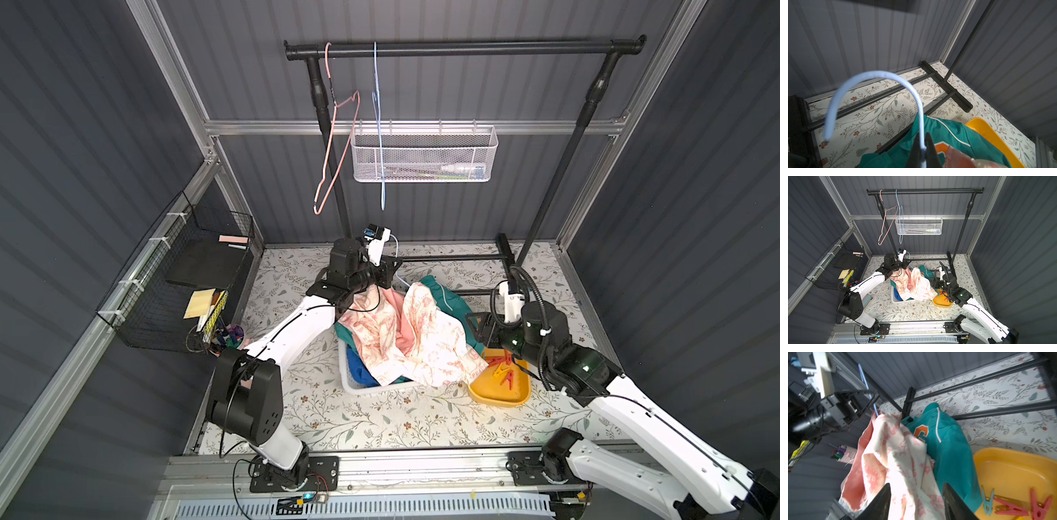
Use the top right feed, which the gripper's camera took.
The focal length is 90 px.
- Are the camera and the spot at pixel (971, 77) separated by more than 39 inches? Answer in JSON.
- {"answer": false}
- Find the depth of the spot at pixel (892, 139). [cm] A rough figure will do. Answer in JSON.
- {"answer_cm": 28}
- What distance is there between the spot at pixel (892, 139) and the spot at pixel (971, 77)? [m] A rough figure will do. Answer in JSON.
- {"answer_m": 0.63}
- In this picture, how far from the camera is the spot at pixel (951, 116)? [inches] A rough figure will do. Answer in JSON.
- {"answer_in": 18}
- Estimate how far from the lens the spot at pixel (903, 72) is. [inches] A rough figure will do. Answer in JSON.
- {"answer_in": 22}
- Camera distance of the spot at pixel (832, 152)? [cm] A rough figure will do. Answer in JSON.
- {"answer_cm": 25}
